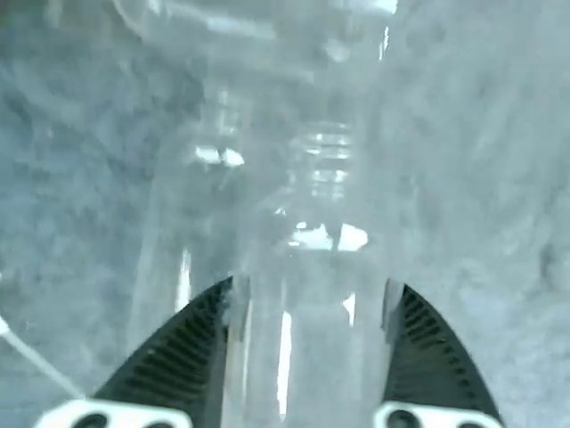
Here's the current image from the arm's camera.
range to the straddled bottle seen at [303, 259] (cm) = 18.1
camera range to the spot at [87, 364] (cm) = 17.1
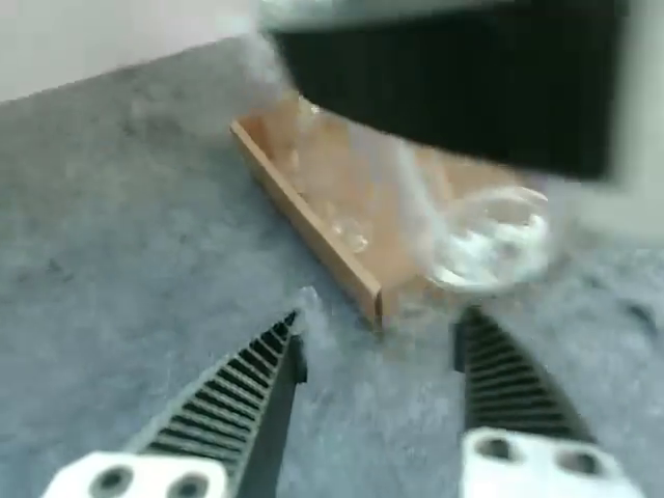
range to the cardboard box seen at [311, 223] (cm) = 23.7
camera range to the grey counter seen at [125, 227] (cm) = 30.2
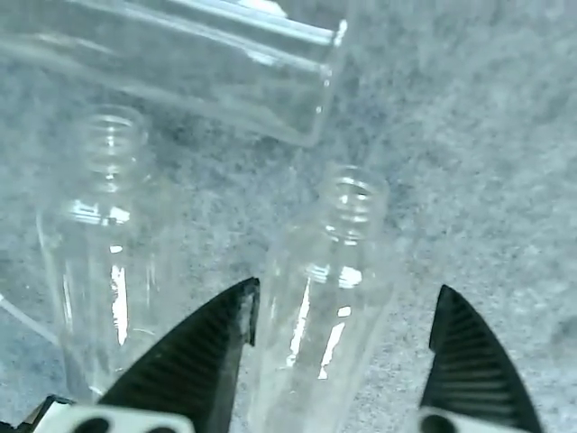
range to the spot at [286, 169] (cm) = 13.9
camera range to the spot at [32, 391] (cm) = 23.6
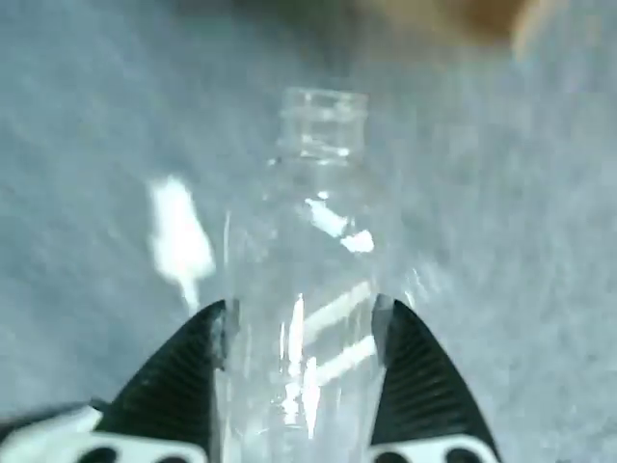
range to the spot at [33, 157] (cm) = 18.3
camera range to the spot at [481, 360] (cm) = 22.1
